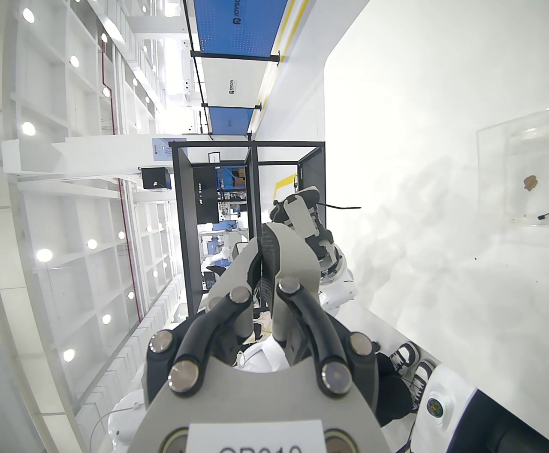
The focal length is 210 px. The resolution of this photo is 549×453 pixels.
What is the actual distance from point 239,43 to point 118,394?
489.0cm

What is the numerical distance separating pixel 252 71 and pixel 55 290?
12.172ft

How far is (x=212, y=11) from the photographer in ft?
4.892

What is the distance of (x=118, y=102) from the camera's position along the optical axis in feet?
11.893

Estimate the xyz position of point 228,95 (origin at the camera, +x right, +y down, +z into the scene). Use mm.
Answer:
(-576, -1726, 2876)

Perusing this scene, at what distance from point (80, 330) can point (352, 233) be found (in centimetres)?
404.6

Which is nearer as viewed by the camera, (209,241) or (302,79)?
(302,79)

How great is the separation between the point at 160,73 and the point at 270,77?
3.522m

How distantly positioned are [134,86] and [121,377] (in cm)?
546.6

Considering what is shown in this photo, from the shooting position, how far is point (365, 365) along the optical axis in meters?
0.064

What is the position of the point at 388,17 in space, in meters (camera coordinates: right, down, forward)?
(0.208, -0.349, 0.326)

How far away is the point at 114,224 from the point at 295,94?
155.96 inches

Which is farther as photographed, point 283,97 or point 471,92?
point 283,97

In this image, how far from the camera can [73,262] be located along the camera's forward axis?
111.75 inches

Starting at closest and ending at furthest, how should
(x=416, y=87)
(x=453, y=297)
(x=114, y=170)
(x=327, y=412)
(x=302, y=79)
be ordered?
1. (x=327, y=412)
2. (x=453, y=297)
3. (x=416, y=87)
4. (x=302, y=79)
5. (x=114, y=170)

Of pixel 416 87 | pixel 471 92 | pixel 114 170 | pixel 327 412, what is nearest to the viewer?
pixel 327 412

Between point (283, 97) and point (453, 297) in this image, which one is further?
point (283, 97)

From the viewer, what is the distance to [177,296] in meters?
5.195

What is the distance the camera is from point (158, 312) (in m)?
4.333

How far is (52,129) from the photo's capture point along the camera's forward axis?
2524 millimetres

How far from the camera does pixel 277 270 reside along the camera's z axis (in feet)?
0.314

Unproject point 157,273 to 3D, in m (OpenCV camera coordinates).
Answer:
(-2.739, 1.359, 4.980)

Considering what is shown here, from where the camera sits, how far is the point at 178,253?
5555mm
